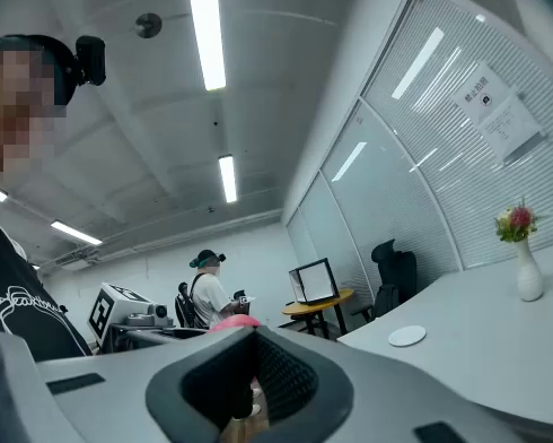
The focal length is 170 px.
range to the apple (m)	Not in the image
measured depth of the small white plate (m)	0.50
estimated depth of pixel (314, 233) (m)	3.10
